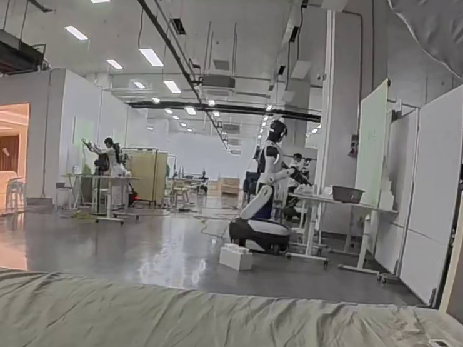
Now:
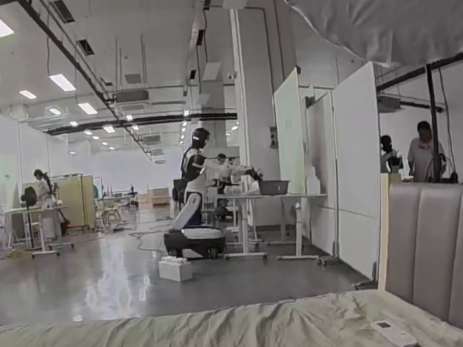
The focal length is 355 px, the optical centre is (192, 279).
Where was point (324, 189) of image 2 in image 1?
[396, 206]
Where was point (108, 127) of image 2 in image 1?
[189, 109]
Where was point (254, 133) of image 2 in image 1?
[335, 139]
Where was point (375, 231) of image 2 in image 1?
[442, 256]
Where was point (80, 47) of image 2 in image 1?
[173, 25]
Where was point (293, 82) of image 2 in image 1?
[382, 94]
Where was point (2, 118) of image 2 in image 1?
[86, 83]
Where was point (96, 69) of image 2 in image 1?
[186, 49]
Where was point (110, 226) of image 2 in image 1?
[177, 205]
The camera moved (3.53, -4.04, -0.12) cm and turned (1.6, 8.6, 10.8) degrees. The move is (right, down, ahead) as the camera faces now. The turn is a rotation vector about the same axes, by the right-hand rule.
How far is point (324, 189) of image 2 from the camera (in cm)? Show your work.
In image 1: (396, 206)
Lens distortion: too large to triangulate
Estimated depth ≈ 364.9 cm
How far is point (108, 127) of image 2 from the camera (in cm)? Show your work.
In image 1: (189, 109)
Lens distortion: too large to triangulate
Estimated depth ≈ 697.2 cm
